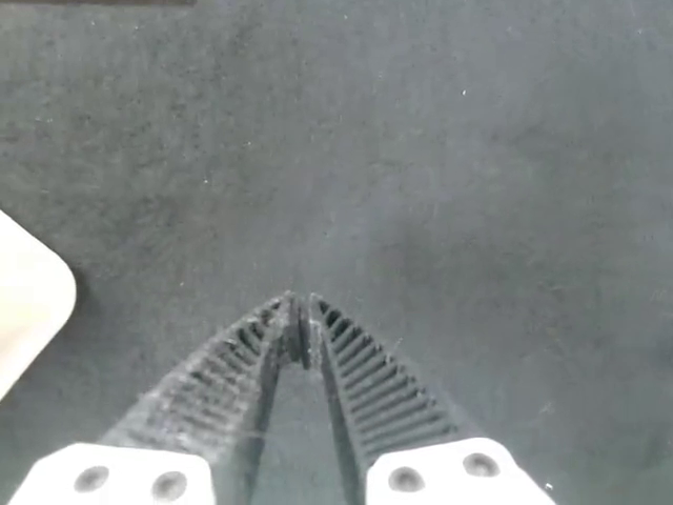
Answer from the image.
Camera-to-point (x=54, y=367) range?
18.1 cm
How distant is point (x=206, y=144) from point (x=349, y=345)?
12.0 cm
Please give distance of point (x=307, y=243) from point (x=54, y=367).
10.7 cm
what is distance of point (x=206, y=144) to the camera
19.5 cm
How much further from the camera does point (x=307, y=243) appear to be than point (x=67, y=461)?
11.7 cm
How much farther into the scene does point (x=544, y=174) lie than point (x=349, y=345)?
9.1 cm
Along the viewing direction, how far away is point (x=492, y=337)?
19.1 cm
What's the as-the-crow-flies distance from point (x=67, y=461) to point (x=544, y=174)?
19.2 cm
